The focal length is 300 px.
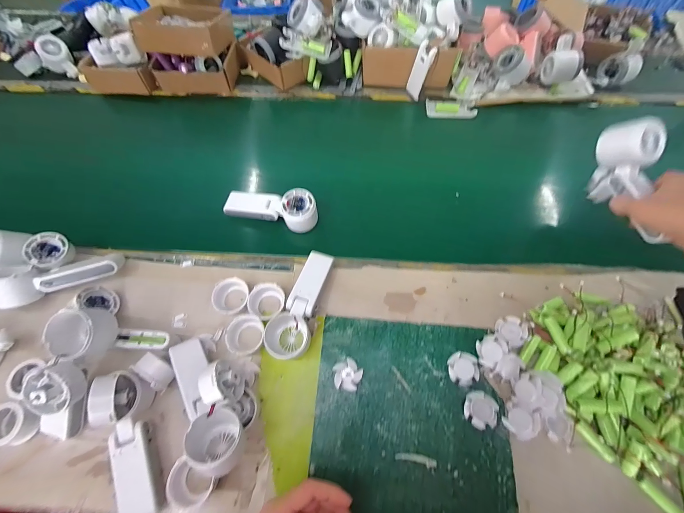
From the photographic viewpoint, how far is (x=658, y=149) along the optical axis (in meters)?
0.39

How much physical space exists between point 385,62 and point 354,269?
1.556 ft

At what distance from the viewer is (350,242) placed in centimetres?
59.0

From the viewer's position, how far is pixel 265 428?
0.39 meters

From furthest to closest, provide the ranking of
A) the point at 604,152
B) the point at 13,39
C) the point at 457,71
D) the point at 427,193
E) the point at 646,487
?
the point at 13,39 > the point at 457,71 > the point at 427,193 > the point at 604,152 > the point at 646,487

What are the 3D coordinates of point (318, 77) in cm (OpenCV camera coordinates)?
(-5.3, -40.7, 68.2)

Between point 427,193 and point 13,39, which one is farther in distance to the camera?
point 13,39

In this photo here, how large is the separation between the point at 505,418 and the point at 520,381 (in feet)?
0.17

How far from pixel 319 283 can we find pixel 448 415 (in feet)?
0.81

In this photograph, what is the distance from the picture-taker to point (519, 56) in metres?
0.60

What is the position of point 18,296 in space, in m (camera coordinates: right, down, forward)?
(-0.474, 0.058, 0.439)

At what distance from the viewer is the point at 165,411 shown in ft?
1.33

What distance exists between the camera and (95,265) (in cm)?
45.0

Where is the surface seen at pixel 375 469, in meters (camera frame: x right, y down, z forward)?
(0.042, 0.263, 0.371)

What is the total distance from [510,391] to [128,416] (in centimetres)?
48.5

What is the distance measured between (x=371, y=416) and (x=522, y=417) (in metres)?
0.18

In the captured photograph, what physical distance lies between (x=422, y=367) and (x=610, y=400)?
0.768 ft

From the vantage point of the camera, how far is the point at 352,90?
67.2 centimetres

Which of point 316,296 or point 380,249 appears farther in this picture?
point 380,249

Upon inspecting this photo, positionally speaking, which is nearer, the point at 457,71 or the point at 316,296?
the point at 316,296

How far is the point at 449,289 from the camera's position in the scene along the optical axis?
1.524 ft

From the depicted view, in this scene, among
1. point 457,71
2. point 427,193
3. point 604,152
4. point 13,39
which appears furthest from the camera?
point 13,39

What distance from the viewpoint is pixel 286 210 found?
0.49m
